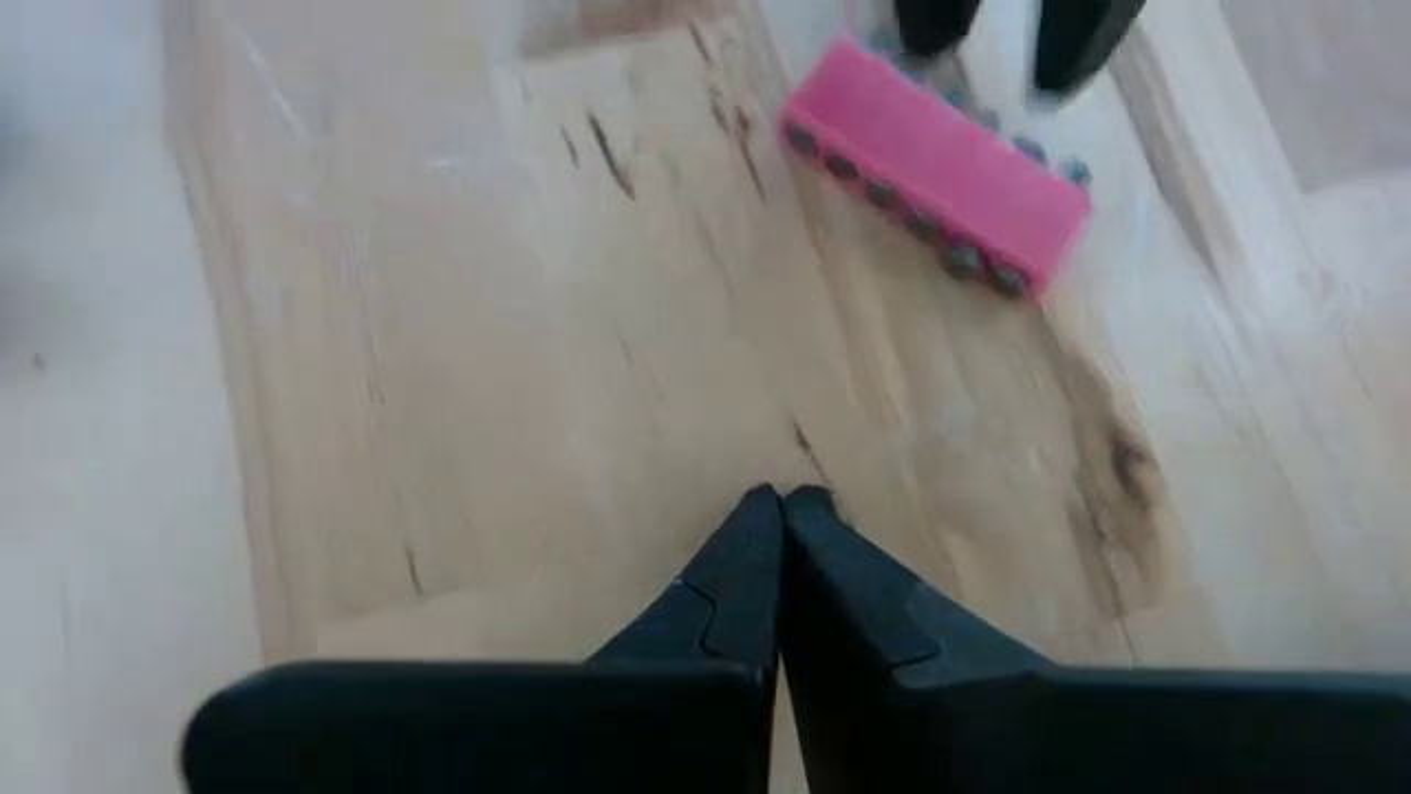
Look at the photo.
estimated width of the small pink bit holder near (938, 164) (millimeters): 19
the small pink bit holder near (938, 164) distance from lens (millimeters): 106
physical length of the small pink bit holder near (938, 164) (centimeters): 5
